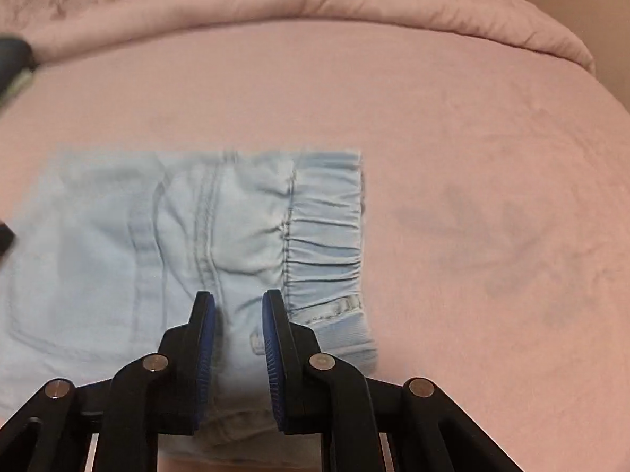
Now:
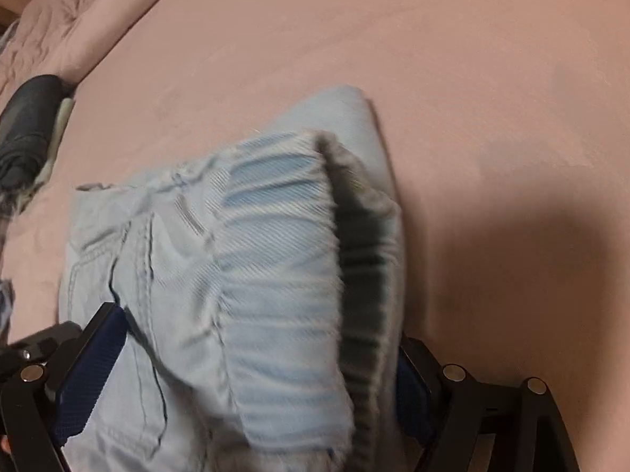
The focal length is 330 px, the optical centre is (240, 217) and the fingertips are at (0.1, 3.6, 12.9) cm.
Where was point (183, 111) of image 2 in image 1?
[180, 133]
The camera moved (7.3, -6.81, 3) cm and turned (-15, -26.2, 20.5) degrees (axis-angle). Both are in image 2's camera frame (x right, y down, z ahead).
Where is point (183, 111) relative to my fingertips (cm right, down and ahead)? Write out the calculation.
Match in image 1: (180, 133)
Lens distortion: small
Without the rotation = (180, 133) rotated by (15, 26.2, -20.5) degrees = (287, 34)
Shift in x = 287 − 183 = 104 px
Pixels from centre = 287 − 240 = 47 px
Depth = (focal length × move right − pixels from centre × move ahead) ÷ shift = (330 × 7.3 − 47 × 3) ÷ 104 = (2409 − 141) ÷ 104 = 2268 ÷ 104 = 21.8 cm
Right of the camera ≈ -3.9 cm
Down from the camera ≈ -7.4 cm
Offset = (right, down, depth) − fingertips = (-3.9, -7.4, 21.8) − (0.1, 3.6, 12.9) = (-4.0, -11.0, 8.9) cm
If I closed now, would that point be between the fingertips? no
